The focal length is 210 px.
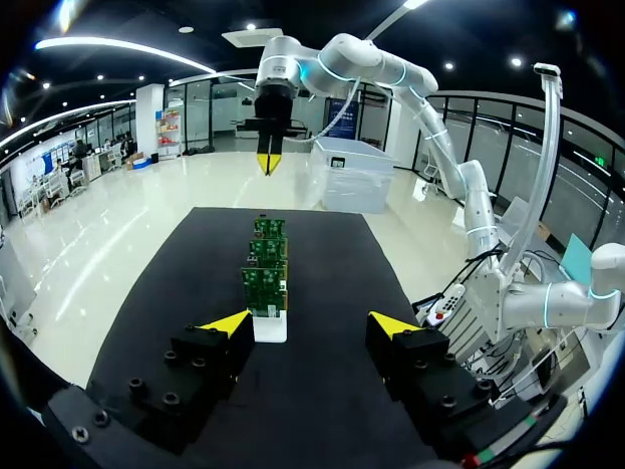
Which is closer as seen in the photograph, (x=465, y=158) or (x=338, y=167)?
(x=338, y=167)

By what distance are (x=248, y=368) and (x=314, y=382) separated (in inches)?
4.47

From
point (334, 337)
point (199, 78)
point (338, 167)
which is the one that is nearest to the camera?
point (334, 337)

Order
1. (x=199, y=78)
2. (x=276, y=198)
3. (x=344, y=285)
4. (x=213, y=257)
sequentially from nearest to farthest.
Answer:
(x=344, y=285) → (x=213, y=257) → (x=276, y=198) → (x=199, y=78)

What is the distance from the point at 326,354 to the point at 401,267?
5.706ft

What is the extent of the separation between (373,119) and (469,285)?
5473mm

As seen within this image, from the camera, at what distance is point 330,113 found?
4.54 metres

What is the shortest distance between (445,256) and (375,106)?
446.4 cm

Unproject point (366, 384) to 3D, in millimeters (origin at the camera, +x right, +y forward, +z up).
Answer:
(91, 285, -254)

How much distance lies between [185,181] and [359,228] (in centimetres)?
367.8

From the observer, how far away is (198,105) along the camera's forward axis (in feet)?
14.47

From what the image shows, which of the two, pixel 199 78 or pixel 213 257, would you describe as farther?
pixel 199 78

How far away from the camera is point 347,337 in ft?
1.22

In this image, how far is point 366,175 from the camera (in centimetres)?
243.2

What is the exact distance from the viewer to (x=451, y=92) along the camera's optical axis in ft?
10.86

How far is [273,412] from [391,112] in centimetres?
602.6

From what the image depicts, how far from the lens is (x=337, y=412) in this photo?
0.788 ft

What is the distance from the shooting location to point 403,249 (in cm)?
213.0

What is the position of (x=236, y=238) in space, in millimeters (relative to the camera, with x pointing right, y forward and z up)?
(-235, 622, -12)

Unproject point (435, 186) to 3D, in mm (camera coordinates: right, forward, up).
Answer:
(2965, 4376, 1170)

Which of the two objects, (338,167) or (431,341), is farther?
(338,167)

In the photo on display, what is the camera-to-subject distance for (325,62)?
355 millimetres

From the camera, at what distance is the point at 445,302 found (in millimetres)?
589
